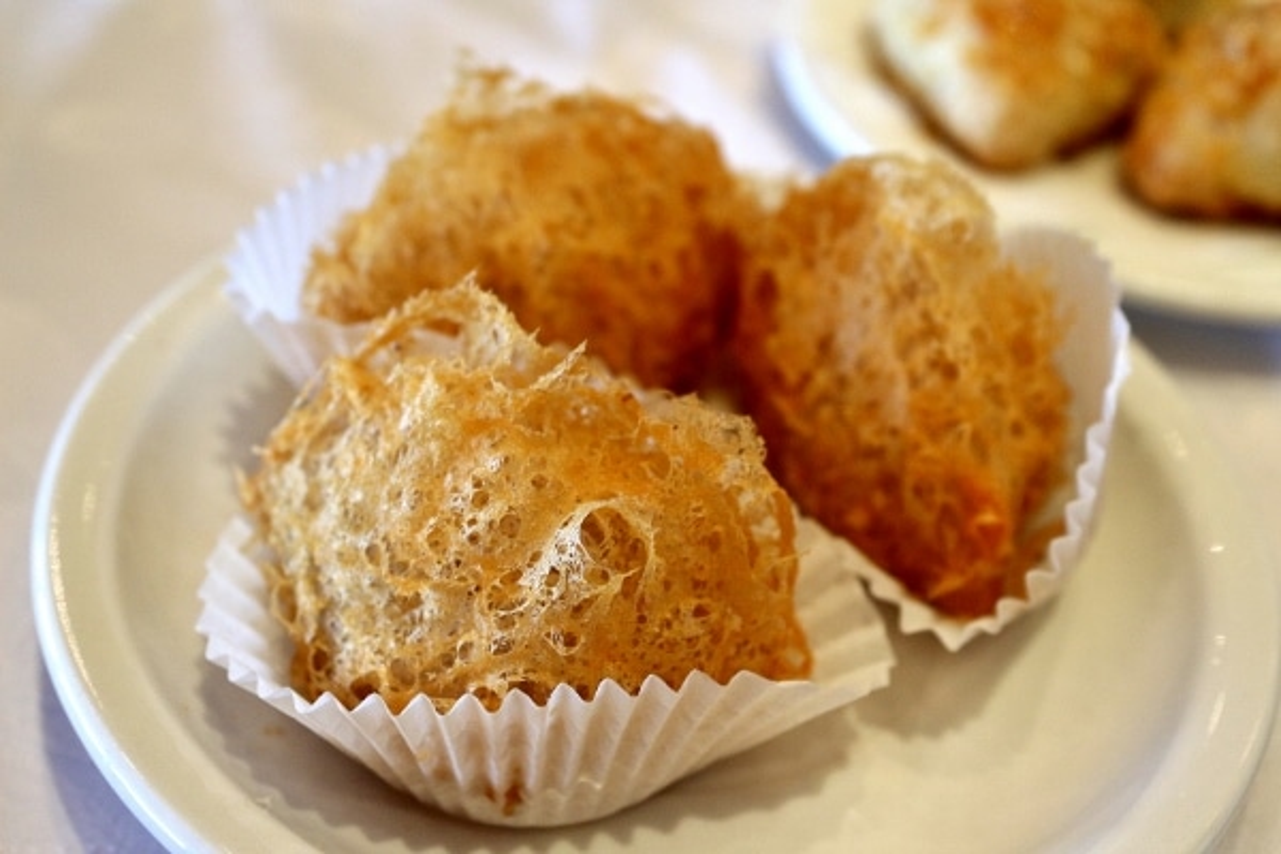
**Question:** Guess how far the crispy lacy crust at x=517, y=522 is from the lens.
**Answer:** 19.2 centimeters

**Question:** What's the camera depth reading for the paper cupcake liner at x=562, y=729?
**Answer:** 19.4 centimeters

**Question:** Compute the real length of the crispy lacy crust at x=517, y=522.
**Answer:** 6.0 centimeters

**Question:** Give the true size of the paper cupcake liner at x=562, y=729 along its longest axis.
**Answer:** 7.2 centimeters

